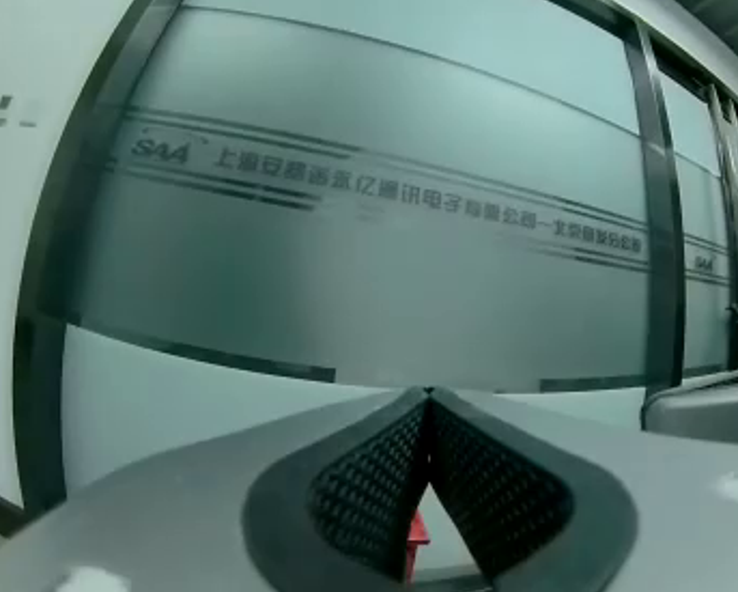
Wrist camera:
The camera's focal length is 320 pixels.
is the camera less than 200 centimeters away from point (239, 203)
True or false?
true
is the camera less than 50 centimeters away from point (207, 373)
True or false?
false
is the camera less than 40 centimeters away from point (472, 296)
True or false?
false
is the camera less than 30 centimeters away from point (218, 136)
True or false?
false
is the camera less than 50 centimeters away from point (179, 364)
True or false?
false
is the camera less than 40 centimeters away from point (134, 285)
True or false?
false
